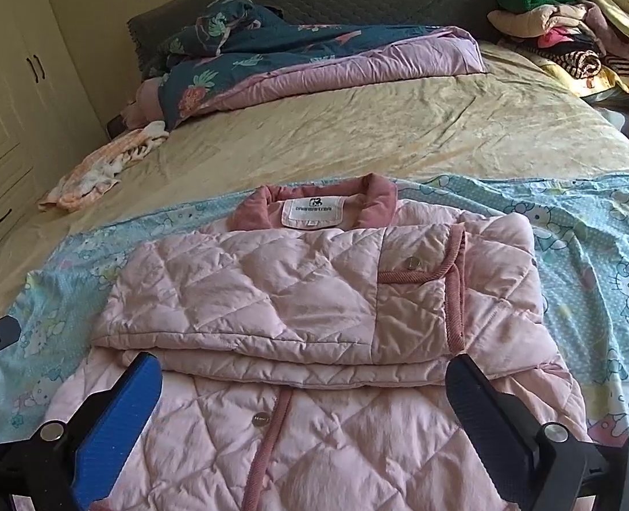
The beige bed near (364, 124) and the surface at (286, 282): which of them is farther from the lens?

the beige bed near (364, 124)

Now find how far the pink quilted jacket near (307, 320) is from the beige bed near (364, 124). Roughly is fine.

about 25 in

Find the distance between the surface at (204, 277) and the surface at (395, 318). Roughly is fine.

about 8 in

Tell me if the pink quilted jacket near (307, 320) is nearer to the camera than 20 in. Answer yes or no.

yes

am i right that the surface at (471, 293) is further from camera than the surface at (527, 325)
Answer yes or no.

yes

